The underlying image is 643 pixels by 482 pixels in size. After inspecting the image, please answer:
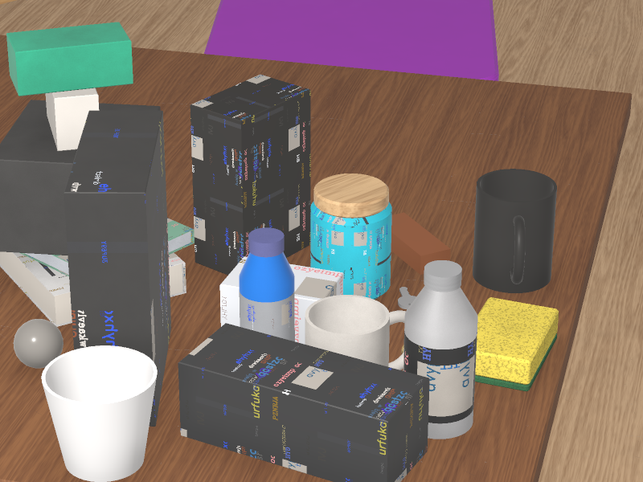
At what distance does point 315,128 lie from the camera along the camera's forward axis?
206.8cm

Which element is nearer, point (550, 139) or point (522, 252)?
point (522, 252)

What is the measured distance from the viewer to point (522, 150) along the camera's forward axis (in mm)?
2013

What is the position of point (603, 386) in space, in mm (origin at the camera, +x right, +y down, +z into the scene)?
(426, 220, 2761)

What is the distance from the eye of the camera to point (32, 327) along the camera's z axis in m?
1.570

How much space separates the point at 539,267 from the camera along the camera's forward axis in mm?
1712

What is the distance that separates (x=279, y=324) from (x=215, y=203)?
20.9 centimetres

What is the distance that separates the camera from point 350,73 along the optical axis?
2.220m

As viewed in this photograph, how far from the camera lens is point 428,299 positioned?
145.2cm

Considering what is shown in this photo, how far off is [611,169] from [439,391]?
581 millimetres

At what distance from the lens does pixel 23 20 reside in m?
4.208

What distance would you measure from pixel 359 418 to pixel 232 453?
5.15 inches

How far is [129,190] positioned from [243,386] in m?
0.178

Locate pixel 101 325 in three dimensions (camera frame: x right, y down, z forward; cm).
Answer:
(-17.6, 6.8, 146.3)

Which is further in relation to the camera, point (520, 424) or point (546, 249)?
point (546, 249)

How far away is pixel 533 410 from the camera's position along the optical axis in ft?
5.023

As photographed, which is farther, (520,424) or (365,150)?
(365,150)
